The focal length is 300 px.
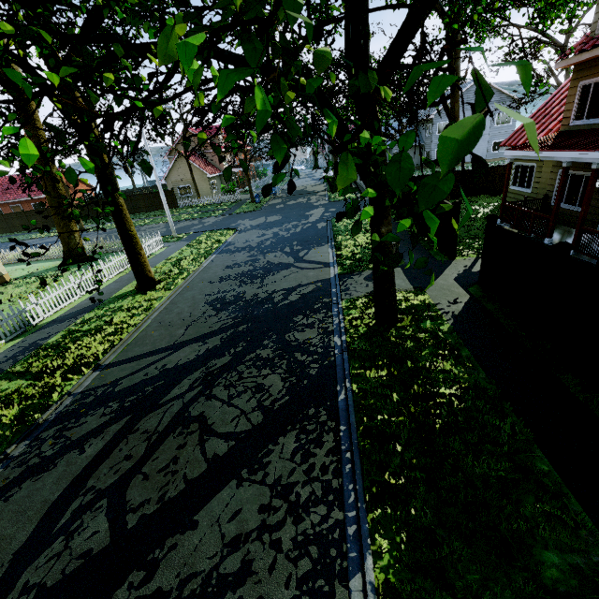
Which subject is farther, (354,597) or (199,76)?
(354,597)

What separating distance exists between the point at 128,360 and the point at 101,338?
2123mm

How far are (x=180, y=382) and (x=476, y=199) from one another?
70.9ft

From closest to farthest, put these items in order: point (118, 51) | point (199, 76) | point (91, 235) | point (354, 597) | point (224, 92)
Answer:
1. point (224, 92)
2. point (199, 76)
3. point (118, 51)
4. point (354, 597)
5. point (91, 235)

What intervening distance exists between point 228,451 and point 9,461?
454cm

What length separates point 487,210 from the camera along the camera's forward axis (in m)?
17.0

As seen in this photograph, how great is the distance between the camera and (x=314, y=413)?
19.9 ft

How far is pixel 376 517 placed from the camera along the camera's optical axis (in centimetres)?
425

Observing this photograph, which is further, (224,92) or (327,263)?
(327,263)

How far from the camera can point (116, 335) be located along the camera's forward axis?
392 inches

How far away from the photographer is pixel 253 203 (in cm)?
3444

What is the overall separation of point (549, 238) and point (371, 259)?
12129mm

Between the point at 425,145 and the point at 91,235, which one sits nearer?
the point at 91,235

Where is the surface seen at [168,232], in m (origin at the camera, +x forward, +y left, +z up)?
(25.89, 11.37, 5.78)

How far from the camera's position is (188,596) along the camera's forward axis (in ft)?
12.2

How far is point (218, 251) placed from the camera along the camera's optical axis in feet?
59.9

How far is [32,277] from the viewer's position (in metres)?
17.0

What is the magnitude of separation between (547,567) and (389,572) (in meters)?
1.80

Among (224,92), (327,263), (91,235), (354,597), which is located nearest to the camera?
(224,92)

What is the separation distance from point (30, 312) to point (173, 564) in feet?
42.9

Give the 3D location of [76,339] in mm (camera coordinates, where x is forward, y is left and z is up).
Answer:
(10055, 7494, -1335)

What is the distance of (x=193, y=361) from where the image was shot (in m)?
8.20

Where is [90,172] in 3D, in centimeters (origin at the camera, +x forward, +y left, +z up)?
(244, 170, 103)
